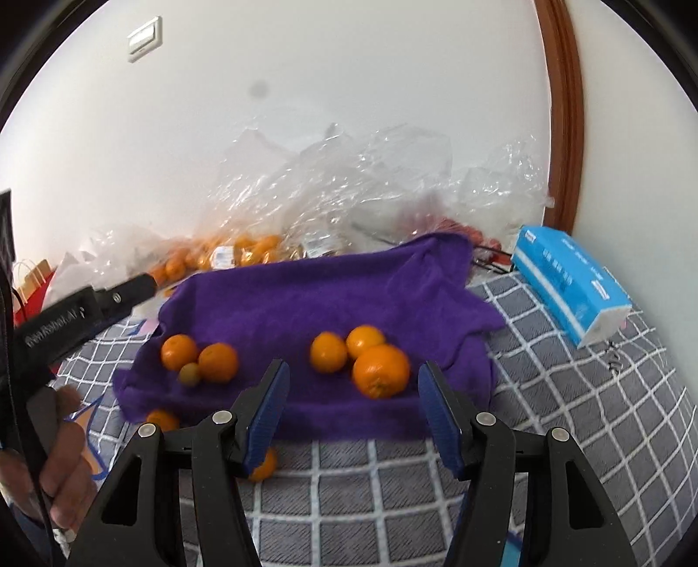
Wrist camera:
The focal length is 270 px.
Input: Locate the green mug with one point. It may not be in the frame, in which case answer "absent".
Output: absent
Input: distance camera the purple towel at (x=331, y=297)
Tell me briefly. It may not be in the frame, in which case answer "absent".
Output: Somewhere near 31.4 cm.
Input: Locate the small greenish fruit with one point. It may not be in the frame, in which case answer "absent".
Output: (x=190, y=374)
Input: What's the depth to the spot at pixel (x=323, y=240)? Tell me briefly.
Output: Maybe 36.1 cm.
